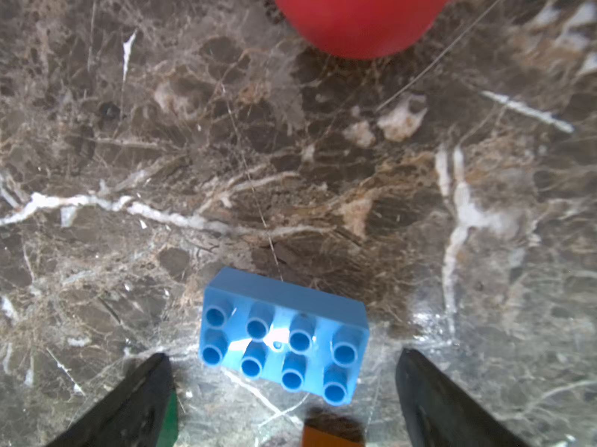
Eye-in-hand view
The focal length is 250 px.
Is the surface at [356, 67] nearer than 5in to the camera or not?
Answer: yes
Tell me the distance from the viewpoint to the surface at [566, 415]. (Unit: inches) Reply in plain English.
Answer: Along the camera's viewing axis, the surface at [566, 415] is 4.3in out.
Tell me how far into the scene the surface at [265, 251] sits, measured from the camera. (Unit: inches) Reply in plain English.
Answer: The depth of the surface at [265, 251] is 4.3in.
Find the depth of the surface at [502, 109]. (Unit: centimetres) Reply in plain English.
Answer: In camera coordinates, the surface at [502, 109] has a depth of 8.9cm.
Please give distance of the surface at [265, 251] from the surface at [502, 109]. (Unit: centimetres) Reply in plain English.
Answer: The surface at [502, 109] lies at a distance from the surface at [265, 251] of about 9.9cm.
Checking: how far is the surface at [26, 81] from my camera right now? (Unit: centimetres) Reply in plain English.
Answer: The z-distance from the camera to the surface at [26, 81] is 10.6cm.
